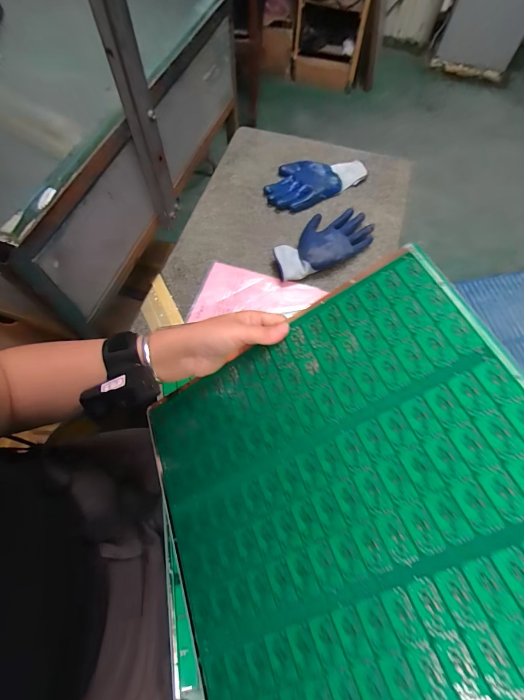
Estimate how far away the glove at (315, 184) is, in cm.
72.7
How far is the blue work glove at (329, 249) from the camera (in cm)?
64.2
